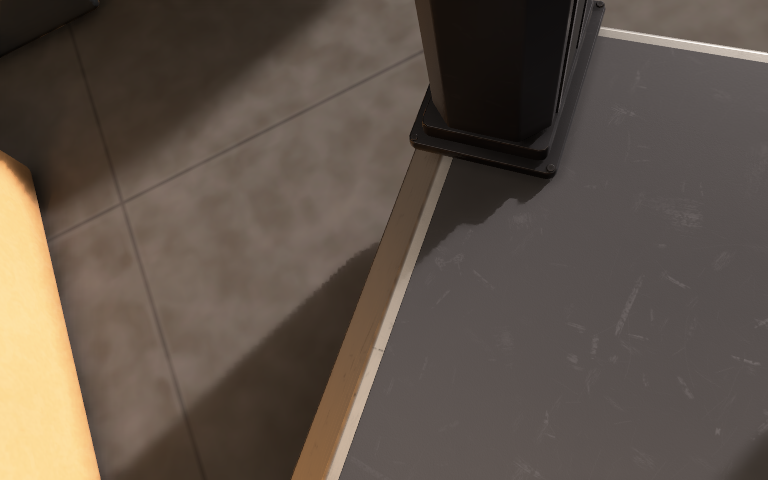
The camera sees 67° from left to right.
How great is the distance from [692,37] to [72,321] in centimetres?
79.9

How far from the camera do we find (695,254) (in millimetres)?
347

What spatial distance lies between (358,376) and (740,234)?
0.800 feet

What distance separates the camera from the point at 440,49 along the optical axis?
12.25 inches

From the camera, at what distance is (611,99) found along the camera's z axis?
0.392 m

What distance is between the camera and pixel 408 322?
0.363 meters

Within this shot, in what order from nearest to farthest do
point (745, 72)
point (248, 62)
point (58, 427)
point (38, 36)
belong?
point (745, 72) < point (58, 427) < point (248, 62) < point (38, 36)

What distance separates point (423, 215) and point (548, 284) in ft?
0.300

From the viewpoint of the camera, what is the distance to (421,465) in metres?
0.333

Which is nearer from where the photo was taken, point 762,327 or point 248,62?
point 762,327

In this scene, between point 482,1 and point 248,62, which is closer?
point 482,1

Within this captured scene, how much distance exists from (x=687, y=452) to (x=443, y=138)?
0.767 feet

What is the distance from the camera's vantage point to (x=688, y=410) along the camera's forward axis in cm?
31.8

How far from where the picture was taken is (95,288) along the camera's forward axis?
2.309 ft

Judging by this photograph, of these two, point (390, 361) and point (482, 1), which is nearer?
point (482, 1)

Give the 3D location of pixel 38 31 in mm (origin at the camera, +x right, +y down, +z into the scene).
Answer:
(-505, -305, 855)

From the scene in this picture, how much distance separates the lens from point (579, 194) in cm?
37.2

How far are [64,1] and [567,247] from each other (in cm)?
81.6

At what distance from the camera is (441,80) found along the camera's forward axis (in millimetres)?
338

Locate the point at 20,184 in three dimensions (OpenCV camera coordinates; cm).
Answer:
(-45.7, -7.0, 73.6)

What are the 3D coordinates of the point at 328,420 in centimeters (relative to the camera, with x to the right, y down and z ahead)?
(-3.6, 11.8, 38.2)

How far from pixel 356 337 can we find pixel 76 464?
377 mm

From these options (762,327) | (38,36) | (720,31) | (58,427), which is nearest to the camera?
(762,327)
